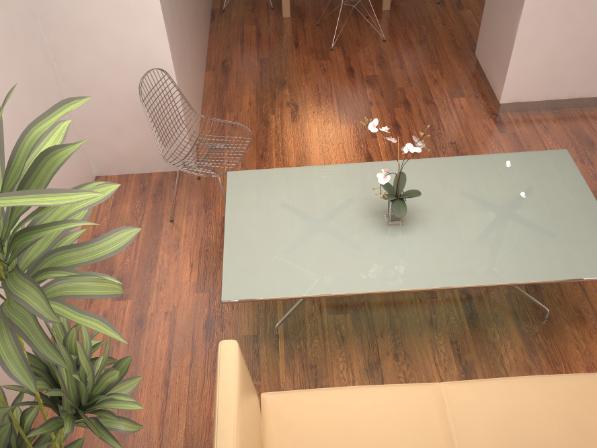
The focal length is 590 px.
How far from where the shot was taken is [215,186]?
162 inches

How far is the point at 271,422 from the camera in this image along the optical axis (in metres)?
2.35

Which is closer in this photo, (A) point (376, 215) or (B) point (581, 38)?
(A) point (376, 215)

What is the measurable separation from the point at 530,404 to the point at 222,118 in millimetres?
3230

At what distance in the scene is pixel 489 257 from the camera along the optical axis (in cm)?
277

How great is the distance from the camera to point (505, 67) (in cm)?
442

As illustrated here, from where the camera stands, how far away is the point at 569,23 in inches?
164

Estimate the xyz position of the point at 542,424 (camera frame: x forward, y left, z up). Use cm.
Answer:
(228, -96, -79)

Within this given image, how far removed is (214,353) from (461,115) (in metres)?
2.71

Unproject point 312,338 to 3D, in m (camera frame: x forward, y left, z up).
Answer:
(3.15, -0.08, -0.61)

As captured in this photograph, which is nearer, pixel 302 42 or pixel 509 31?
pixel 509 31

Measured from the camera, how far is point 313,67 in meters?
5.23

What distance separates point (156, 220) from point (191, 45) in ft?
4.88

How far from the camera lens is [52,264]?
1.48 metres

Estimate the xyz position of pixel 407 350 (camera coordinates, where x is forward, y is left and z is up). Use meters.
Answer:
(3.07, -0.57, -0.66)

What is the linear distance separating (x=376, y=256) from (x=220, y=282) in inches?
42.4

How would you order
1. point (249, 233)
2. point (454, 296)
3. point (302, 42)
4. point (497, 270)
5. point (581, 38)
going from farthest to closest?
point (302, 42) > point (581, 38) > point (454, 296) > point (249, 233) > point (497, 270)

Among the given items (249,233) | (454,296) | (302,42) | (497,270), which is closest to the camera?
(497,270)

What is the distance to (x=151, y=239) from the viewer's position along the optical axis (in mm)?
3766

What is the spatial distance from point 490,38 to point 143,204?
9.45 ft

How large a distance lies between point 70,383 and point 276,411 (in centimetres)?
103

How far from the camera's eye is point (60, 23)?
353 cm

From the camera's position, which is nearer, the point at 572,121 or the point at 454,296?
the point at 454,296
